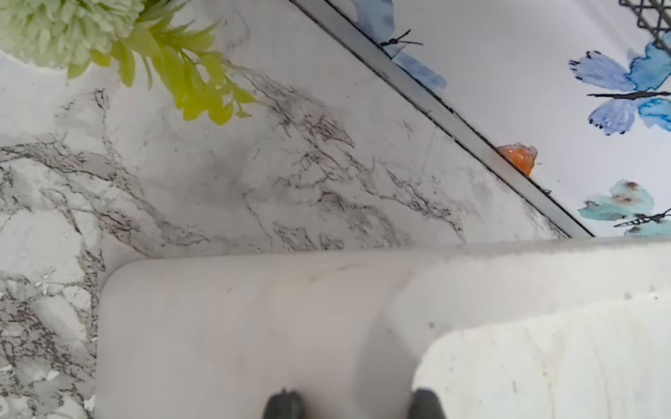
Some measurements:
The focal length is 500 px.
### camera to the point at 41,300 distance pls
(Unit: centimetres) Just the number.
30

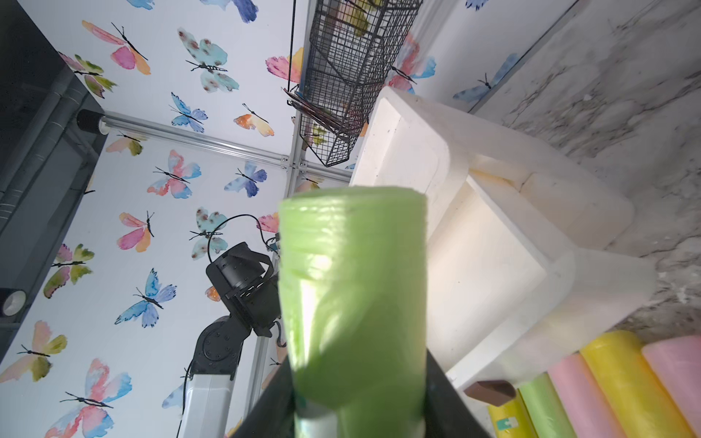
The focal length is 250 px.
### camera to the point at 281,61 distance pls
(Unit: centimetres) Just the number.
54

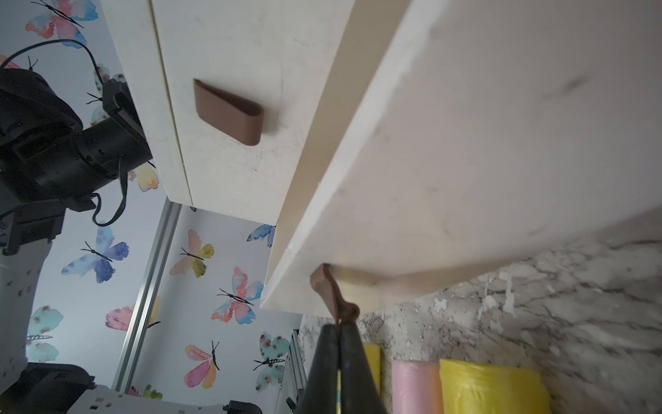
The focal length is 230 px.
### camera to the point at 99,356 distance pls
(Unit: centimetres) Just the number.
56

